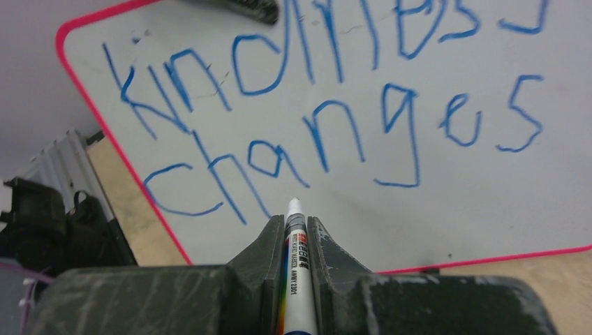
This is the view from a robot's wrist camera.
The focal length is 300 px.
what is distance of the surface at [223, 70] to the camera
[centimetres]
22.3 centimetres
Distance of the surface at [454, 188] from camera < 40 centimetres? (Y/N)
Y
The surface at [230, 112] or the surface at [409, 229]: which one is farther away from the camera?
the surface at [409, 229]
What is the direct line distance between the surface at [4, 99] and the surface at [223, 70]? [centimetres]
53.3 centimetres
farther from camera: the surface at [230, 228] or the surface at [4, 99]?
the surface at [4, 99]
